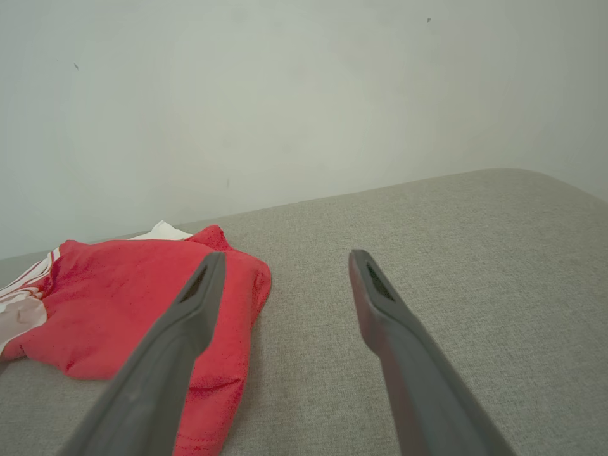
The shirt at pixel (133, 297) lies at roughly 27 cm from the camera.
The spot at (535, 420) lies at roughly 16 cm from the camera.
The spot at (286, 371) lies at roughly 21 cm from the camera.
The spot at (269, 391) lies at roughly 20 cm from the camera.
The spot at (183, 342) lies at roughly 7 cm from the camera.
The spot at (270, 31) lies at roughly 48 cm from the camera.
